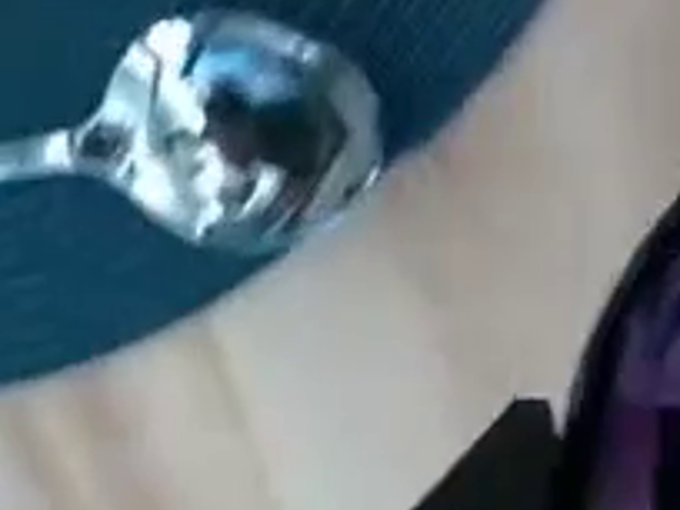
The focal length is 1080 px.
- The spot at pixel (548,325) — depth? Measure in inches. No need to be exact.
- Roughly 8 inches.
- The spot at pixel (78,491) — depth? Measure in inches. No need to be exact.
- Roughly 10 inches.
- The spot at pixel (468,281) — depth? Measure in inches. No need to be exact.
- Roughly 8 inches.
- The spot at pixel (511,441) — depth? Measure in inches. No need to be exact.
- Roughly 4 inches.
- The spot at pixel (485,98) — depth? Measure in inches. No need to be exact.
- Roughly 7 inches.
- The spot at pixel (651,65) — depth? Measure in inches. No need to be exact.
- Roughly 7 inches.
